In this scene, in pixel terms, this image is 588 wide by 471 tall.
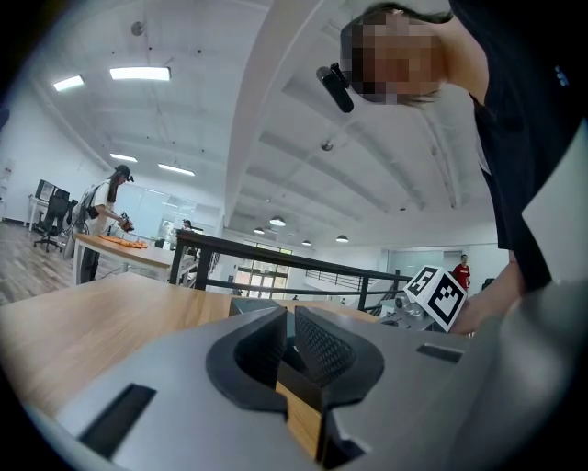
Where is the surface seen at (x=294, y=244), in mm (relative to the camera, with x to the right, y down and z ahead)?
(52, 348, 7148)

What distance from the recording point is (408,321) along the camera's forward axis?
0.16 meters

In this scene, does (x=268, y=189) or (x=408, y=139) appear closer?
(x=408, y=139)

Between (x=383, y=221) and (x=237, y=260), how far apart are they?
23.845 feet

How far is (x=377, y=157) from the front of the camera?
2624 mm

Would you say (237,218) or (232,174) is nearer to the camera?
(232,174)

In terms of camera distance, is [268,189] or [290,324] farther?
[268,189]

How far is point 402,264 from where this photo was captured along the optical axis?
5490 mm

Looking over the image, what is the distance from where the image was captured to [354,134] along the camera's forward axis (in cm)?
228.4

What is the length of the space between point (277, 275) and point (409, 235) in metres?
6.43

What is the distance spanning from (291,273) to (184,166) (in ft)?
21.81

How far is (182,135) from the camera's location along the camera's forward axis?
2.76 m

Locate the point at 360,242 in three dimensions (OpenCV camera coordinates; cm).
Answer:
(312.9, 22.6, 609.7)

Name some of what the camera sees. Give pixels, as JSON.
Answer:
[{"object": "distant table", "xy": [140, 255]}]

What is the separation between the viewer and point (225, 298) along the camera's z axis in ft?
1.82

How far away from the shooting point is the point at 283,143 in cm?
309.8

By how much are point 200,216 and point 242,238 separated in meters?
2.30

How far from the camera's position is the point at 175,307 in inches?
13.08
